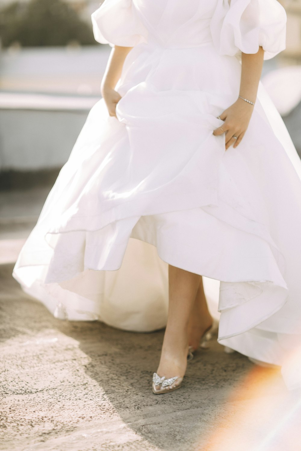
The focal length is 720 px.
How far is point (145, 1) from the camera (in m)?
1.991
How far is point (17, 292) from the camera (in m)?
2.743
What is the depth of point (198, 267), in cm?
183.4
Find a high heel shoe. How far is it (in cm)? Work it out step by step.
Pixel: (204, 339)
Edges: (187, 360), (218, 321)
Apparent span = sqrt((218 - 187)^2 + (360 - 321)^2) = 50 px
Physical span: about 15.5 cm
Depth = focal length * physical span / apparent span = 720 * 15.5 / 50 = 223.2 cm
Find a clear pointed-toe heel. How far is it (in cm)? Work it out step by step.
Pixel: (165, 384)
Edges: (152, 385), (181, 382)
Apparent span = sqrt((181 - 152)^2 + (385 - 382)^2) = 29 px
Physical span: about 7.9 cm
Depth = focal length * physical span / apparent span = 720 * 7.9 / 29 = 196.1 cm
